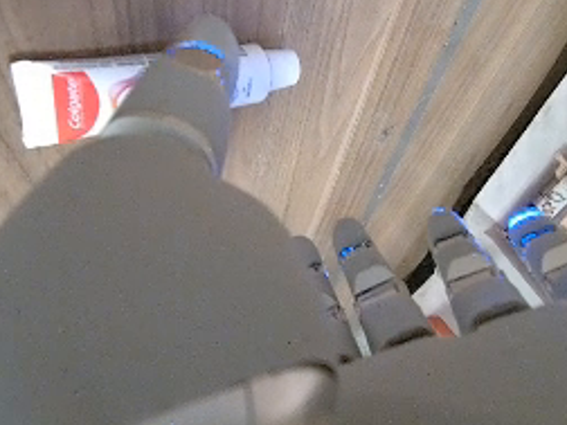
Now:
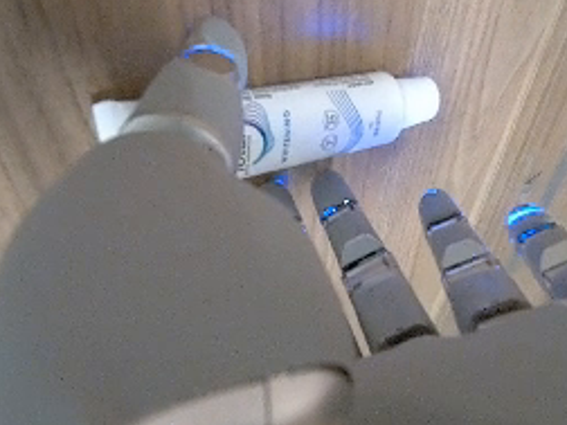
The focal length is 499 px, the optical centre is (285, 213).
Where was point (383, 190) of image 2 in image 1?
[260, 136]
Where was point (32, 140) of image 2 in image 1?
out of view
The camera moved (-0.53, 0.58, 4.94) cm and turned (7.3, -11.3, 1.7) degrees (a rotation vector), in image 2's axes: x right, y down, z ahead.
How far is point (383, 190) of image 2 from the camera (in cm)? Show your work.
Match in image 1: (260, 136)
Lens distortion: small, but non-square pixels can throw off triangulation
Estimated depth ~ 24.3 cm
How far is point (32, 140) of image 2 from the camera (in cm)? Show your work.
Match in image 1: out of view, so can't triangulate
Estimated depth ~ 13.8 cm
